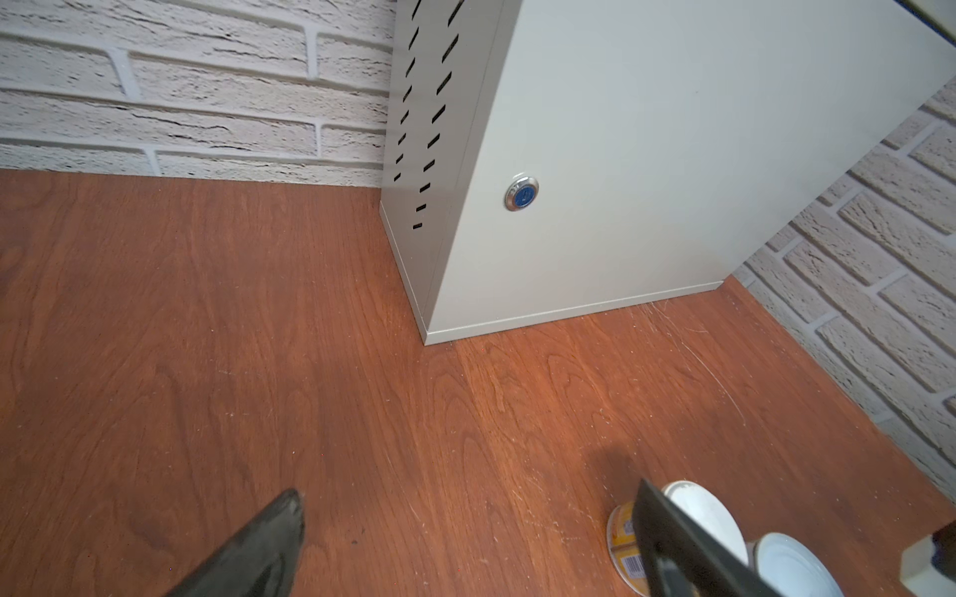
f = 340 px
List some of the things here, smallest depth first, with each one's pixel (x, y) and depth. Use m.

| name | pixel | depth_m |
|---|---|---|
| white metal cabinet | [545, 160] | 0.231 |
| can with white lid | [700, 505] | 0.248 |

